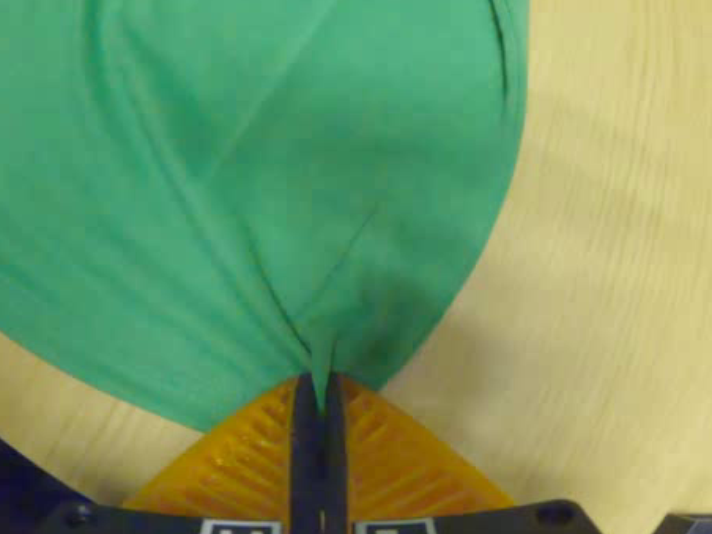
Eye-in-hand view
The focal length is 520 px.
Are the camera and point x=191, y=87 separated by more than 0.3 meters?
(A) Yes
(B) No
B
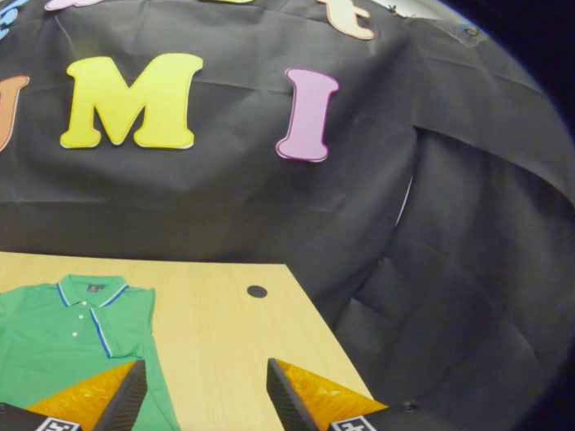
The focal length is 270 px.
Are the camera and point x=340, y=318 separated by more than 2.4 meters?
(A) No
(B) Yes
A
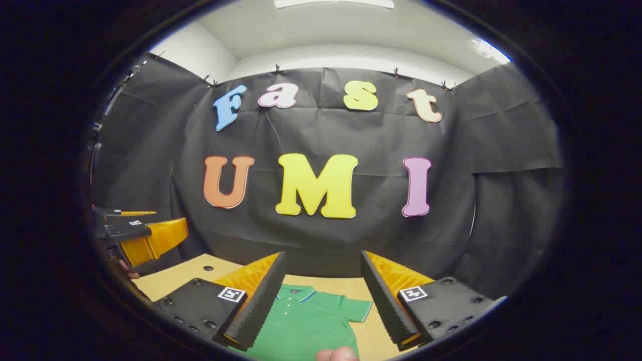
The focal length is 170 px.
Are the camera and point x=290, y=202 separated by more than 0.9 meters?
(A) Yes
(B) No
B
